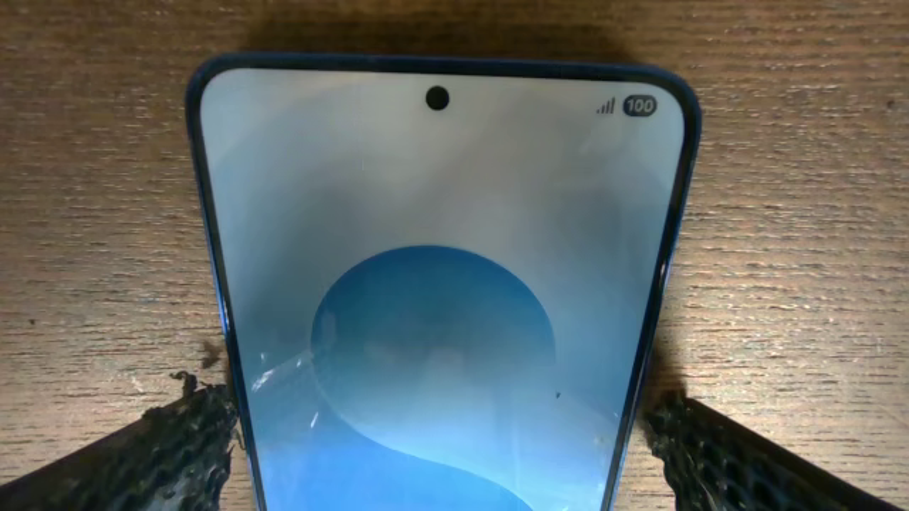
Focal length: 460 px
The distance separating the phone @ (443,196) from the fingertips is 4.9 centimeters.
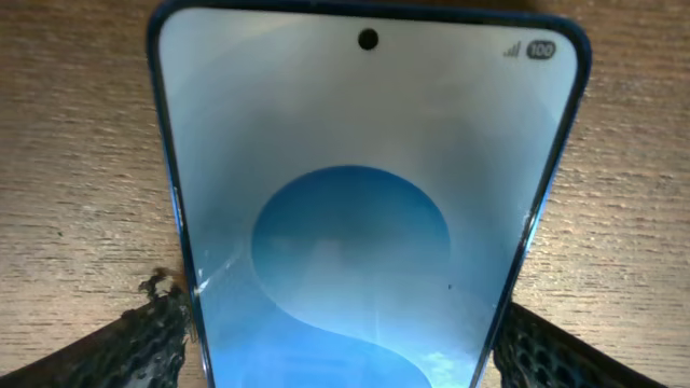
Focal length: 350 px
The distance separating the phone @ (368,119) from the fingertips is 5.6 centimeters.
